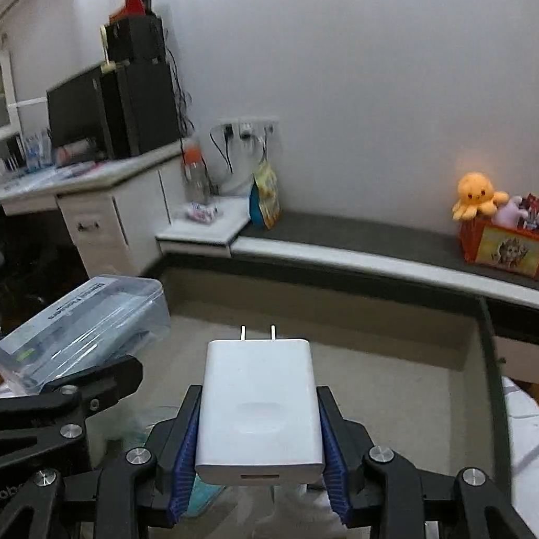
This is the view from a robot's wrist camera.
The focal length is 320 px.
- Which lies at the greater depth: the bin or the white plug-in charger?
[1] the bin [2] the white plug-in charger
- 1
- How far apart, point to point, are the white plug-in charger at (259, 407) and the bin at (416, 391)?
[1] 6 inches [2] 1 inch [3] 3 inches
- 1
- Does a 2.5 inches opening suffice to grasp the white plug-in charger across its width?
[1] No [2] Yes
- 2
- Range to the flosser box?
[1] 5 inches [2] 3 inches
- 1
